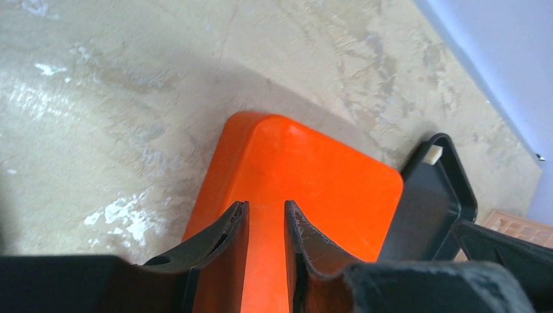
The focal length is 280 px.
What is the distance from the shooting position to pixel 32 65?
0.18 m

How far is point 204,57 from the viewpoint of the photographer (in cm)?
23.1

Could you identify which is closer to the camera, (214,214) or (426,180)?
(214,214)

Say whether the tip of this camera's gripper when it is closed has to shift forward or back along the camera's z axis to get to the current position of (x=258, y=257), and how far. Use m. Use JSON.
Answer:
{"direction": "forward", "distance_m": 0.070}

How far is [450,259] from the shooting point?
0.51 m

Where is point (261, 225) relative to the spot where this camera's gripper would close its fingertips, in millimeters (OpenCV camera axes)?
(-7, 26, 66)

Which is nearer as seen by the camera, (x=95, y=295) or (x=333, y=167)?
(x=95, y=295)

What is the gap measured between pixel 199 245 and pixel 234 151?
5.04 inches

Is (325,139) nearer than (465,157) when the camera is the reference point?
Yes

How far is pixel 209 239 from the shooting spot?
0.09 metres

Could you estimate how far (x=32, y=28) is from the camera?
0.17 metres

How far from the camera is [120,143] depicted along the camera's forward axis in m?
0.21

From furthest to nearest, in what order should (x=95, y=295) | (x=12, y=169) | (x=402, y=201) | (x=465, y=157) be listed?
(x=465, y=157), (x=402, y=201), (x=12, y=169), (x=95, y=295)

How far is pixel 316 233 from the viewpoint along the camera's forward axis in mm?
98

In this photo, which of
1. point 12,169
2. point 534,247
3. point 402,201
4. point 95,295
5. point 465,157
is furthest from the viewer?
point 465,157

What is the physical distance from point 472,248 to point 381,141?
160mm

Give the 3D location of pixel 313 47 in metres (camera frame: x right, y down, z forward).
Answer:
(0.034, -0.114, 0.284)

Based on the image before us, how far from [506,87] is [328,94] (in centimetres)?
39.6

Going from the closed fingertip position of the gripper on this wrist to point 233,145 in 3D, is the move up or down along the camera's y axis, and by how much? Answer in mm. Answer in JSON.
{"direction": "up", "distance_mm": 36}

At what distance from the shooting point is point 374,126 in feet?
1.16

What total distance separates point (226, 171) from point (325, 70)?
6.35 inches

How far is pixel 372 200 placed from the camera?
27.1cm

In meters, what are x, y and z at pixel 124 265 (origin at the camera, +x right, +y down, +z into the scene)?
(-0.019, 0.013, 0.034)

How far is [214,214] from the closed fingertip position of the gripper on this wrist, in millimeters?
71

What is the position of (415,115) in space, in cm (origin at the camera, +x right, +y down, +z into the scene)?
(19.0, -6.2, 39.4)

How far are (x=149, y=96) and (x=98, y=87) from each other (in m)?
0.03

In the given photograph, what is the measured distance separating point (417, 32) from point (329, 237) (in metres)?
0.29
